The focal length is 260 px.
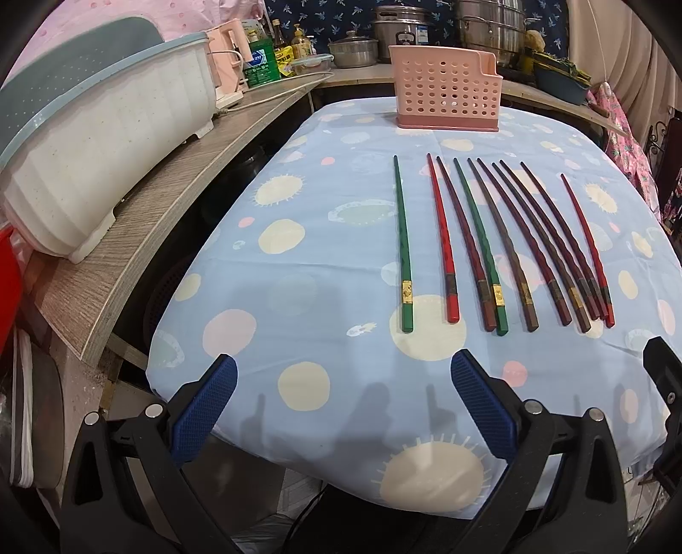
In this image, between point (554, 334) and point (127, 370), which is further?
point (127, 370)

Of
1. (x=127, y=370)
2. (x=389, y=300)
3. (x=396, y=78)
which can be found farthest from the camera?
(x=396, y=78)

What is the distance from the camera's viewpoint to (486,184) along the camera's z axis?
257mm

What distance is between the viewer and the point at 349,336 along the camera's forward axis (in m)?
0.178

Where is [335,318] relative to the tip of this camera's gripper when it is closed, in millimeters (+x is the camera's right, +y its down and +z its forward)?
(-5, -4, 58)

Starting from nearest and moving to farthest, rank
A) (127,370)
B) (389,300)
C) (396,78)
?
(389,300)
(127,370)
(396,78)

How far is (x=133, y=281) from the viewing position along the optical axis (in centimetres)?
17.5

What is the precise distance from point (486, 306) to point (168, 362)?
26.1 cm

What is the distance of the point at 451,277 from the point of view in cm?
18.9

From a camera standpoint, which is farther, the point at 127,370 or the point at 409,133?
the point at 409,133

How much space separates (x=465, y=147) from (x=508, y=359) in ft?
0.988

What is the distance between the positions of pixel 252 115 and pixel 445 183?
336 millimetres

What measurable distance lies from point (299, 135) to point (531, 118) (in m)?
0.520

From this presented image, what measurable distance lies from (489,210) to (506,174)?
3.67 inches

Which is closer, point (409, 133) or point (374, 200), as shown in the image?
point (374, 200)

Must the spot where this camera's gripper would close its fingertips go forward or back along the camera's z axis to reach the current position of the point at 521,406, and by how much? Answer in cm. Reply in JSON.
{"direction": "back", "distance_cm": 6.8}

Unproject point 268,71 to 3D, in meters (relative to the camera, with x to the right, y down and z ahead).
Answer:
(-0.227, -0.634, 0.606)

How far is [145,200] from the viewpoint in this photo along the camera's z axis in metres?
0.242

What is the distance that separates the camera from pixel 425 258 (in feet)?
0.686

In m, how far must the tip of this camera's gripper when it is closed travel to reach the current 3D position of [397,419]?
0.061

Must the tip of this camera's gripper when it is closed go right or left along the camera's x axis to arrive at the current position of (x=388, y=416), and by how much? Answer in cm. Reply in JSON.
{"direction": "right", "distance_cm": 2.8}

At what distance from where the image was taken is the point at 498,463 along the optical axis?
0.106 meters

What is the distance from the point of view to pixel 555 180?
0.250 meters

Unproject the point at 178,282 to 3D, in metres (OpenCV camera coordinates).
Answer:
(-0.394, 0.015, 0.543)

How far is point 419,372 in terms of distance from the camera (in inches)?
6.08

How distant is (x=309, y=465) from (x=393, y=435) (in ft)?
0.182

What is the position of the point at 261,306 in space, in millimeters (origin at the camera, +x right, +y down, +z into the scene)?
(-66, 24, 206)
